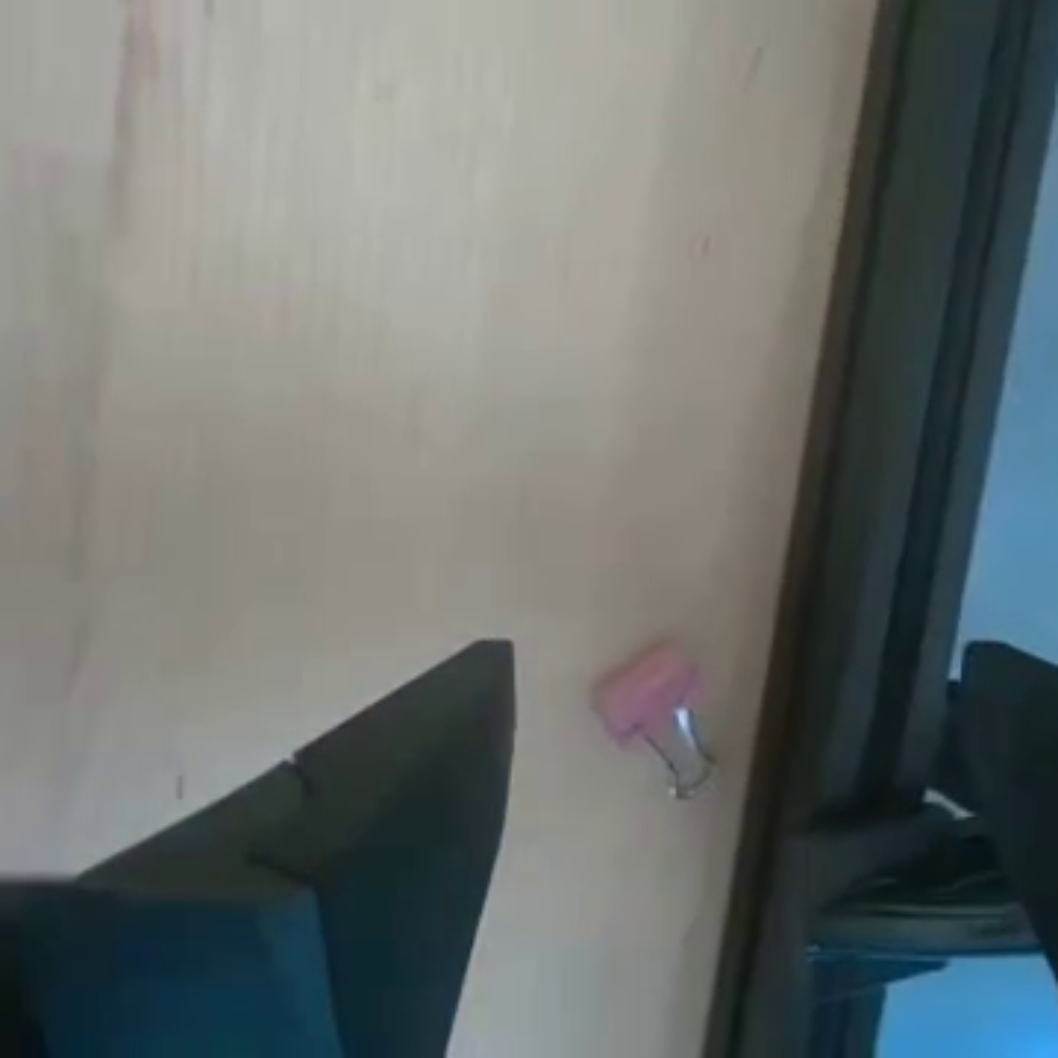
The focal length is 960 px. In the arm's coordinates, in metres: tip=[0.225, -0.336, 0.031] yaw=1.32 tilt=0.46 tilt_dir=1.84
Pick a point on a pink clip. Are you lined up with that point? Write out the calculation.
Pink clip: pixel (656, 706)
Where the gripper would land: (600, 617)
Gap right in the image ≈ 0.010 m
Gap up in the image ≈ -0.015 m
Image right, in the arm's axes = (cos(yaw), sin(yaw)) = (cos(1.32), sin(1.32)) = (0.248, 0.969)
Image up, in the arm's axes = (-sin(yaw), cos(yaw)) = (-0.969, 0.248)
Move = gap right * image right + gap up * image up = 0.010 * (0.248, 0.969) + (-0.015) * (-0.969, 0.248) = (0.017, 0.006) m
Target = tip + move = (0.225, -0.336) + (0.017, 0.006) = (0.242, -0.330) m
Length of the move = sqrt(0.017^2 + 0.006^2) = 0.018 m
Lined up (within 0.02 m)? 0.018 < 0.02, so yes
